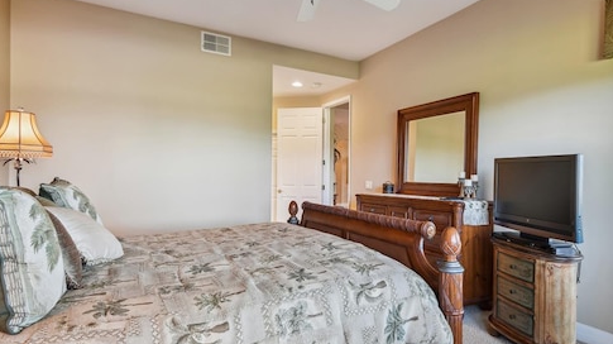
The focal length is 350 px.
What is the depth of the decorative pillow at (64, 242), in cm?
136.7
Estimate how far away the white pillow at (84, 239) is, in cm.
168.2
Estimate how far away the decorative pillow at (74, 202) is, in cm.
200.6
